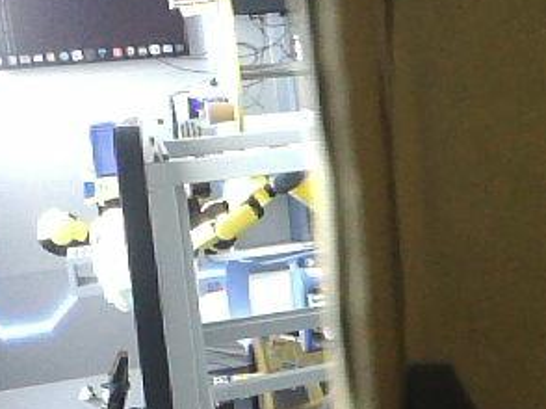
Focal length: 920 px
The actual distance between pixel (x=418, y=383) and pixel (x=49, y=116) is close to 6.9 m.
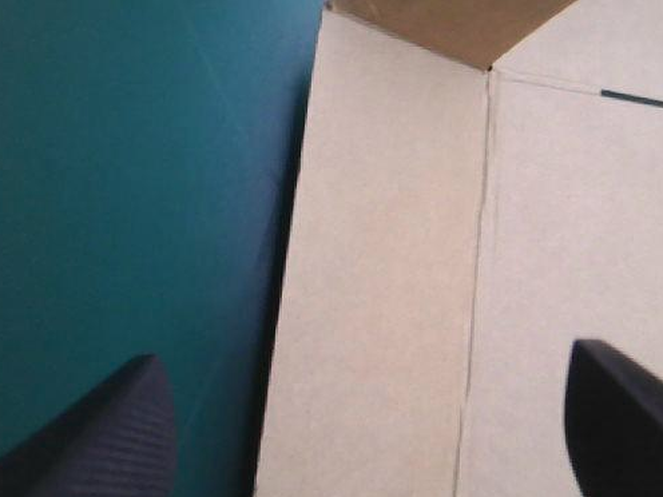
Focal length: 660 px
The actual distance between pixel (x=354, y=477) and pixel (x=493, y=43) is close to 0.2 m.
